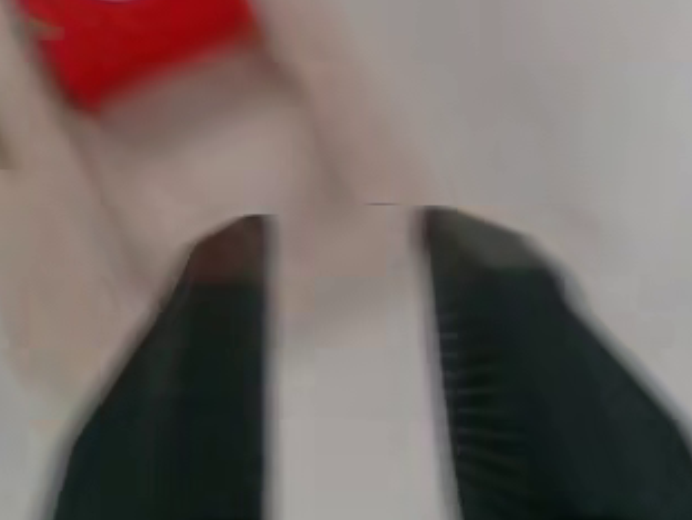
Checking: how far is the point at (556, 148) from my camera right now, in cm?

approximately 14.7 cm

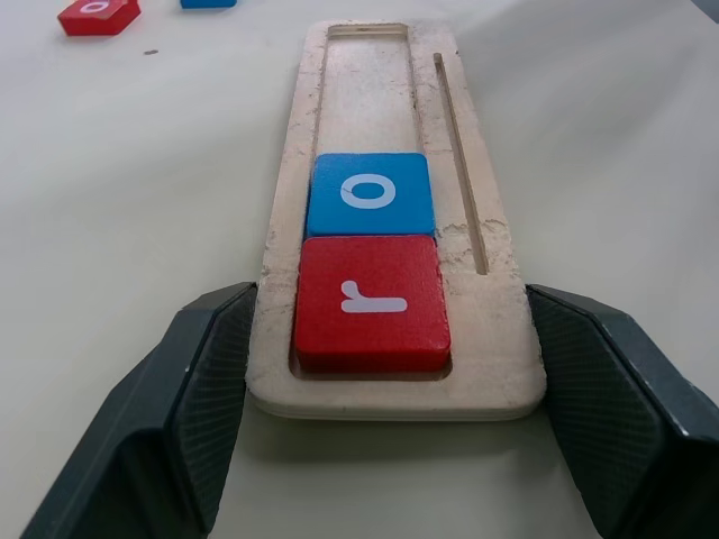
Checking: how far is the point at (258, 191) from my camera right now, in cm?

approximately 15.0 cm

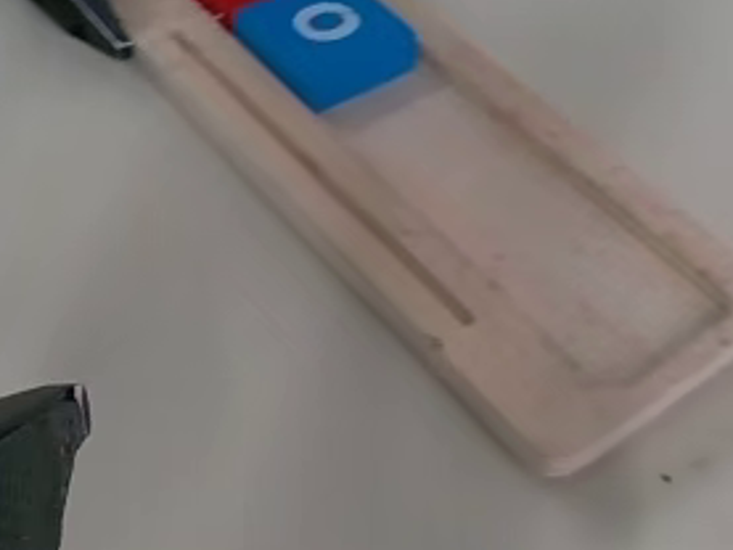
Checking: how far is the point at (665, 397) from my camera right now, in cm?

approximately 18.8 cm

